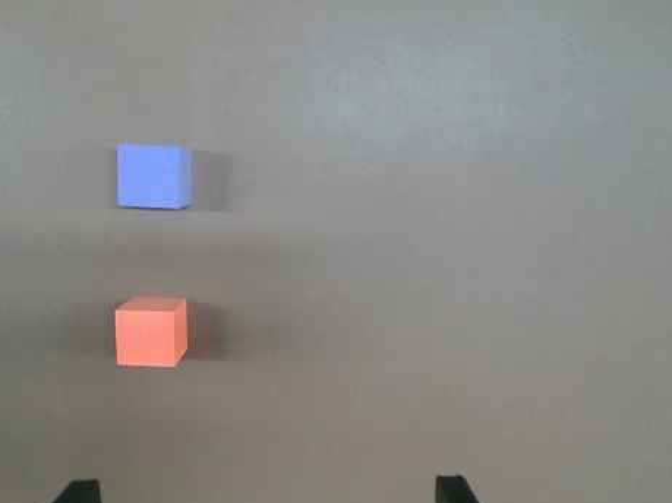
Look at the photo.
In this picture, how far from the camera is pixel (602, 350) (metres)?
0.654 m
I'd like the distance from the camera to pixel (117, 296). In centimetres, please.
63.1 cm
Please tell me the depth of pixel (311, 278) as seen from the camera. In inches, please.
24.9 in
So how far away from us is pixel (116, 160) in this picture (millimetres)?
607 mm
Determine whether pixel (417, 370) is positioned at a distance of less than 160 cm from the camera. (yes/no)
Yes
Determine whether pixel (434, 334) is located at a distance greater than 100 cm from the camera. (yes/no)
No
